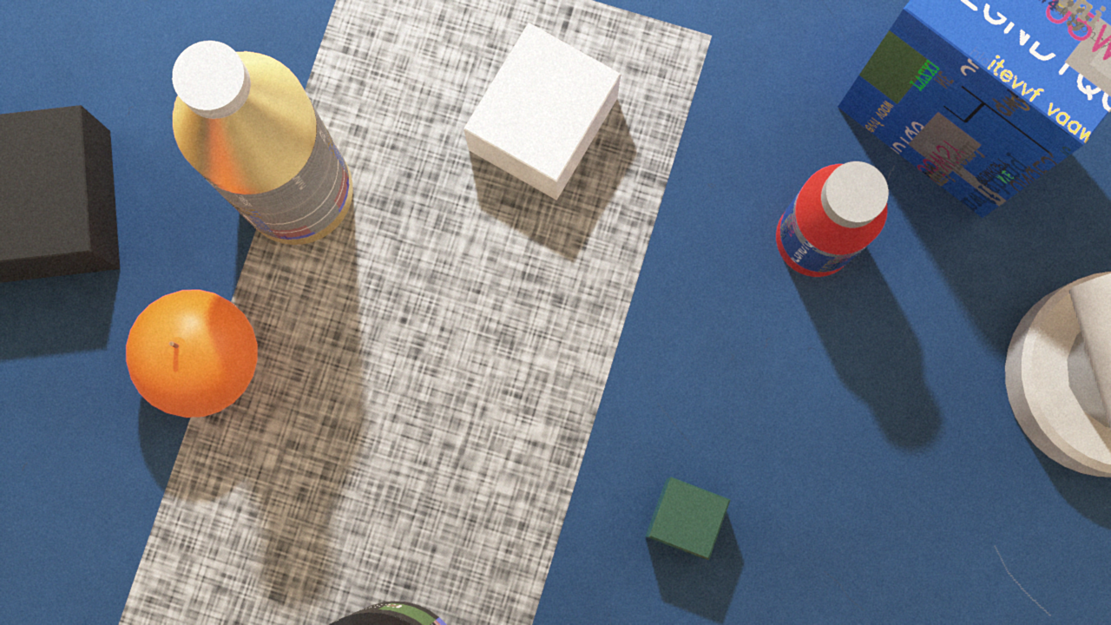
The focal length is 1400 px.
7 cm wide hole, the cube located at column 687, row 518 pass or not
(Y/N) Y.
Say the depth of the cube located at column 687, row 518. Use cm. Use a full sentence. The distance from the camera to the cube located at column 687, row 518 is 72.5 cm.
